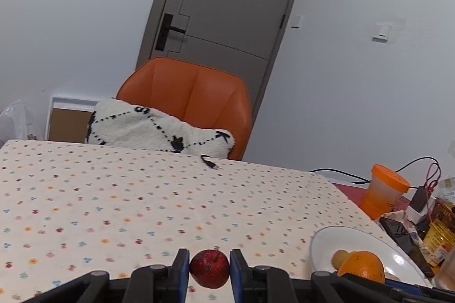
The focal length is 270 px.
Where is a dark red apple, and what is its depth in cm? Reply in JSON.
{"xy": [208, 266], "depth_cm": 13.5}
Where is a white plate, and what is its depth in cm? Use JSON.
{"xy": [329, 239], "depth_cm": 34.3}
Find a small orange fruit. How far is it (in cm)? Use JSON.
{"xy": [364, 264], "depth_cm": 17.0}
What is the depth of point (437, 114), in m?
0.714
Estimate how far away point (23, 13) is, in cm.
103.9
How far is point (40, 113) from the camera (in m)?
1.401
